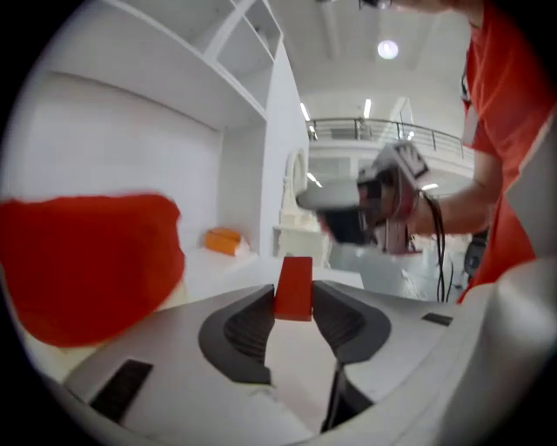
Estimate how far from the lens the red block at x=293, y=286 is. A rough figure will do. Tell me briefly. Somewhere near 11 cm.
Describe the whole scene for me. This is a fisheye view from a gripper in a bright, mostly white indoor space, with a small red block between its dark fingers. A large blurry red object is on the left by a white shelf unit, and a small orange item sits further back on the white surface. On the right, a person in a red top holds a grey and dark device, with a railed upper level behind them.
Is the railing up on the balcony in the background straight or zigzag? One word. Curved
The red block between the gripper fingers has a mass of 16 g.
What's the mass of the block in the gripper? The block's mass is 16 g.
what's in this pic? A gripper's dark fingers hold a small red block in front of white shelving, with a person in a red top on the right holding a device.
